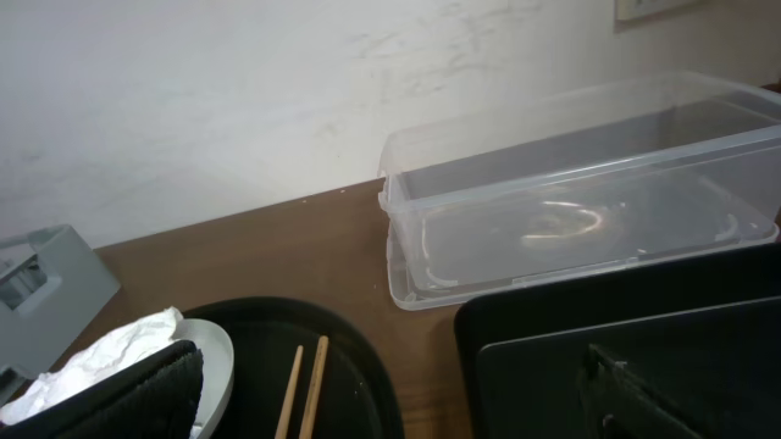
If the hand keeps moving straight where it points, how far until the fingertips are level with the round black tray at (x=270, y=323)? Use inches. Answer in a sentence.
Looking down the gripper's axis, the fingertips are behind the round black tray at (x=270, y=323) by 9.1 inches.

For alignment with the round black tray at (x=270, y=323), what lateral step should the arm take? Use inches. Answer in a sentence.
Measured left/right from the fingertips, the round black tray at (x=270, y=323) sits 4.5 inches to the left.

